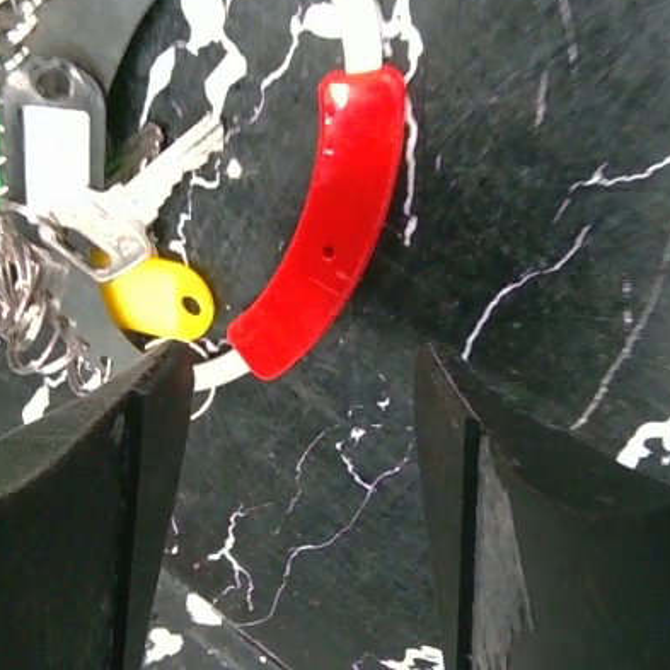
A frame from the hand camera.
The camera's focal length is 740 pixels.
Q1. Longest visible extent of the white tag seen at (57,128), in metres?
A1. 0.024 m

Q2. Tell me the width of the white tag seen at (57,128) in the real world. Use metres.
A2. 0.016 m

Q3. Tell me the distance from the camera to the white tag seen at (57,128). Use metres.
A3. 0.176 m

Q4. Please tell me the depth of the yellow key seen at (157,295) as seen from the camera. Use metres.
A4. 0.191 m

